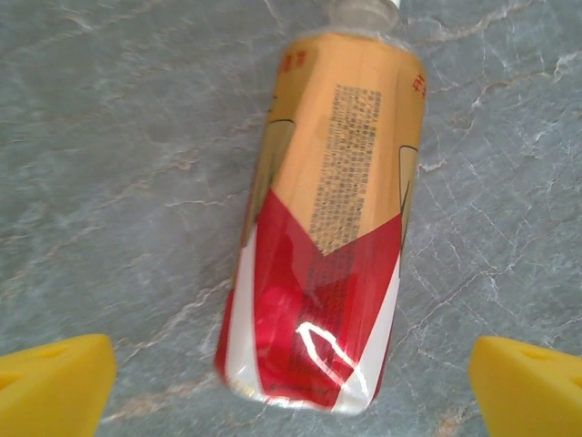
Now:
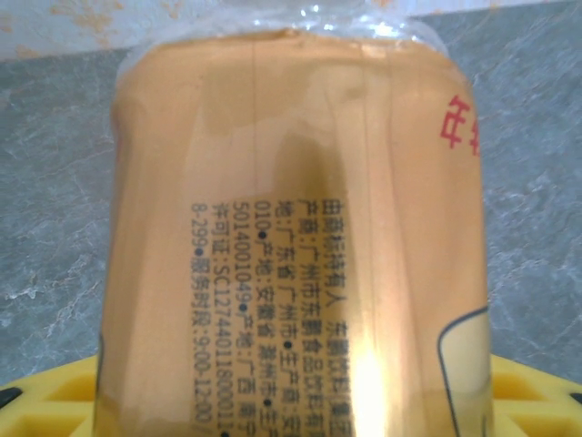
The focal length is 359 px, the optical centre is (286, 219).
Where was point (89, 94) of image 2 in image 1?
out of view
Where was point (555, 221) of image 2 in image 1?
out of view
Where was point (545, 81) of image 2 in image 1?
out of view
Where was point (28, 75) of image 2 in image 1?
out of view
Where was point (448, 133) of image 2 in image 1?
moved
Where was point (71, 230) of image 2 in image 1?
[17, 164]
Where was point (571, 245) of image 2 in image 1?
out of view
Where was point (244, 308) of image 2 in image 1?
moved
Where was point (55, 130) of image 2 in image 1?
out of view
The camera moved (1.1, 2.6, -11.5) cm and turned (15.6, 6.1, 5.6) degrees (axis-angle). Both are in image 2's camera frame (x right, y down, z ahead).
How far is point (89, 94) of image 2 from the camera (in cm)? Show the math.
Match in image 1: out of view, so can't triangulate
Estimated depth ~ 32.5 cm
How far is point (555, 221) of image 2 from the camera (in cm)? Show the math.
Match in image 1: out of view, so can't triangulate
Estimated depth ~ 33.6 cm
